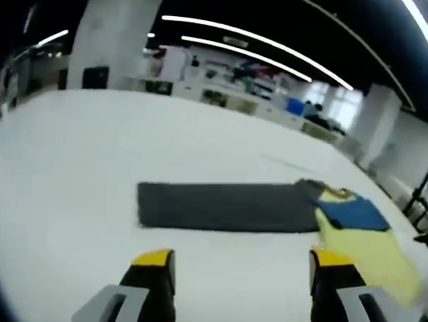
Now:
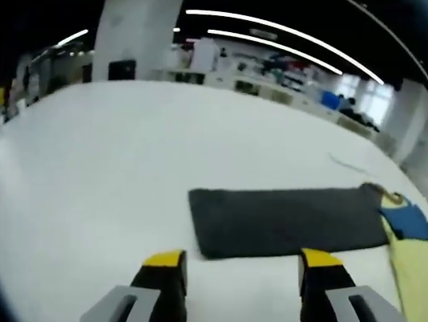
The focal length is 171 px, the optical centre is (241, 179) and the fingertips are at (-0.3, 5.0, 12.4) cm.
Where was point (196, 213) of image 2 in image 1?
[141, 200]
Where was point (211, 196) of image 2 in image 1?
[154, 187]
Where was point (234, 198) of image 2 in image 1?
[174, 189]
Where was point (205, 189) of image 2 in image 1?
[150, 182]
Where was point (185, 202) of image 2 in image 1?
[133, 194]
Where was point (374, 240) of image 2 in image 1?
[302, 226]
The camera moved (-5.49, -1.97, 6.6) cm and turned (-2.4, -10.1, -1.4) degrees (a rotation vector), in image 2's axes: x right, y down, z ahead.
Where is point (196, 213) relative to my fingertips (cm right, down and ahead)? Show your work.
In image 1: (141, 200)
Lens distortion: significant, but it mostly cancels in the depth
With the camera's turn undone = (141, 200) rotated by (2.4, 10.1, 1.4) degrees = (178, 189)
Disparity in y = 189 − 213 = -24 px
Pixels from centre = 189 − 179 = 10 px
Depth = (focal length × move down − pixels from centre × move ahead) ÷ disparity = (171 × (-1.97) − 10 × 6.6) ÷ (-24) = (-336.87 − 66) ÷ (-24) = -402.87 ÷ (-24) = 16.8 cm
Right of the camera ≈ -4.6 cm
Down from the camera ≈ 3.4 cm
From the fingertips = (right, down, depth) − fingertips = (-4.6, 3.4, 16.8) − (-0.3, 5.0, 12.4) = (-4.3, -1.6, 4.4) cm
If I closed now, would that point be between the fingertips? no
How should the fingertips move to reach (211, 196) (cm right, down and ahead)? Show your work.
In image 1: (154, 187)
Lens distortion: too large to triangulate
Estimated depth ≈ 19.8 cm
Right of the camera = (x − centre x) × depth ÷ focal length = (211 − 241) × 19.8 ÷ 171 = -3.5 cm
Down from the camera = (y − centre y) × depth ÷ focal length = (196 − 179) × 19.8 ÷ 171 = 2.0 cm
From the fingertips = (right, down, depth) − fingertips = (-3.5, 2.0, 19.8) − (-0.3, 5.0, 12.4) = (-3.2, -3.0, 7.4) cm
If I closed now, would that point be between the fingertips? no
